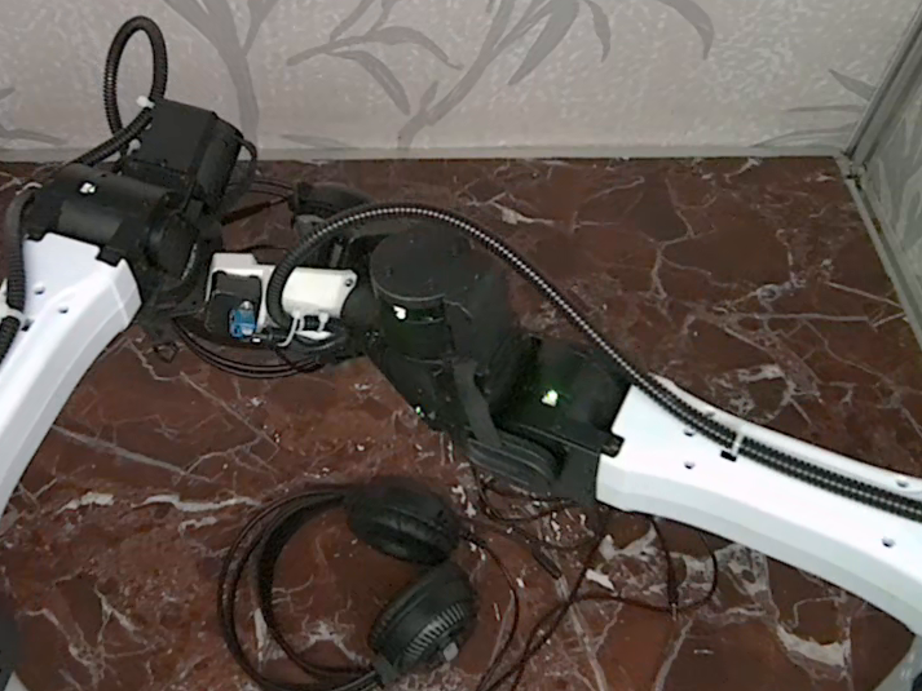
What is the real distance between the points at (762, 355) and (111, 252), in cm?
78.5
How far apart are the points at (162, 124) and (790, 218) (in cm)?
86.0
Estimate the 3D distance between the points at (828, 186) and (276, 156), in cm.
71.1
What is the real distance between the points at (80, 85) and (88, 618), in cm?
63.9
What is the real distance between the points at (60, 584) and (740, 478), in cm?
65.5
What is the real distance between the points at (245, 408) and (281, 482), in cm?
9.3
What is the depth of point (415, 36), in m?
1.142
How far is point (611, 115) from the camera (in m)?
1.239
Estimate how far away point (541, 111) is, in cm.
123.3
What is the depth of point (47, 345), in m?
0.500
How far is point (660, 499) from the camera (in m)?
0.511
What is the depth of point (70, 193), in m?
0.556
